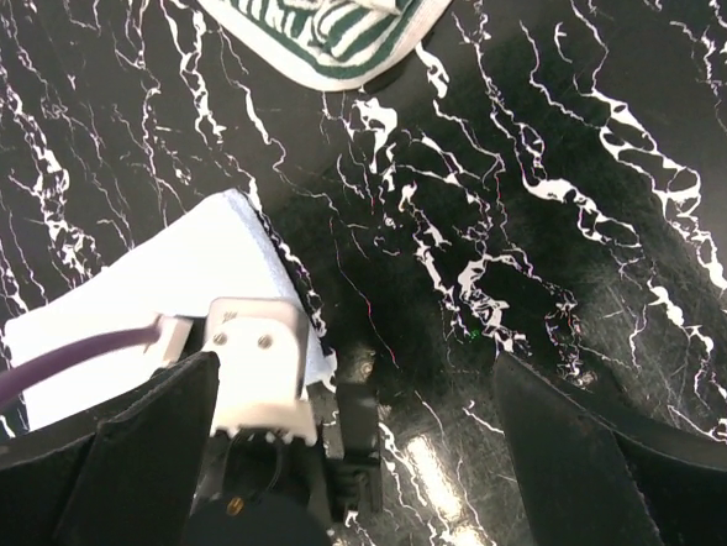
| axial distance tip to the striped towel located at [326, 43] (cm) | 28.9 |
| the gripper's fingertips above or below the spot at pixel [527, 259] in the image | below |
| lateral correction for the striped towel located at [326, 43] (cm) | left: 2.2 |
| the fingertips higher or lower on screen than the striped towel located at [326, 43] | lower |
